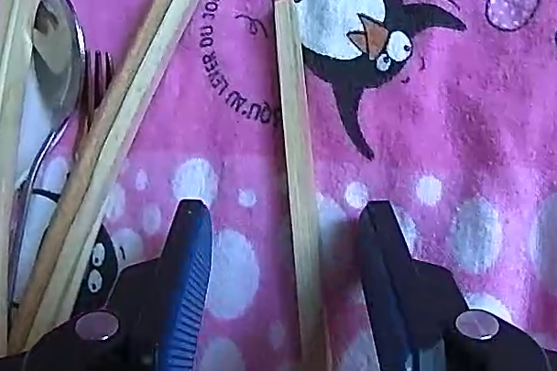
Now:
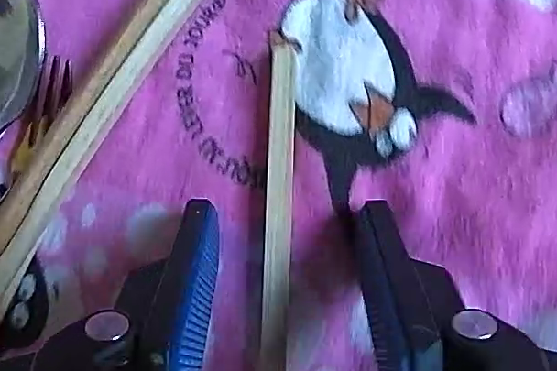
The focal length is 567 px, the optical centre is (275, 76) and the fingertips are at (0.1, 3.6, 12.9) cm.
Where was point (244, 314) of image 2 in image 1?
[280, 239]
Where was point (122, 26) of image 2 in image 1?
[145, 15]
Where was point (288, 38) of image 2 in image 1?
out of view
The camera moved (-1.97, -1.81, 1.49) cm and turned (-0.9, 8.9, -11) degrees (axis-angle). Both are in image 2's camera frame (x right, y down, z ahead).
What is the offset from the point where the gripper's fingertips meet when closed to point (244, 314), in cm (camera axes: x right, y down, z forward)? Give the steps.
Same point in image 1: (280, 239)
Lens distortion: too large to triangulate
Depth ≈ 11.9 cm
Right of the camera ≈ -0.7 cm
Down from the camera ≈ 5.3 cm
From the fingertips = (right, down, depth) - fingertips = (-0.7, 5.3, 11.9) - (0.1, 3.6, 12.9) = (-0.8, 1.7, -1.0) cm
Between the fingers? maybe
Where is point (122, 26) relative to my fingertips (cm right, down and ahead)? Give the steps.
Same point in image 1: (145, 15)
Lens distortion: small
Without the rotation = (145, 15) rotated by (0.9, -8.9, 11) degrees = (64, -31)
Disparity in x = 64 - 122 = -58 px
Pixels from centre = 64 - 275 = -211 px
Depth = (focal length × move right - pixels from centre × move ahead) / disparity = (567 × (-1.97) - (-211) × 1.49) / (-58) = (-1116.99 - (-314.39)) / (-58) = -802.6 / (-58) = 13.8 cm
Right of the camera ≈ -3.9 cm
Down from the camera ≈ -1.3 cm
From the fingertips = (right, down, depth) - fingertips = (-3.9, -1.3, 13.8) - (0.1, 3.6, 12.9) = (-4.0, -4.9, 0.9) cm
Between the fingers? no
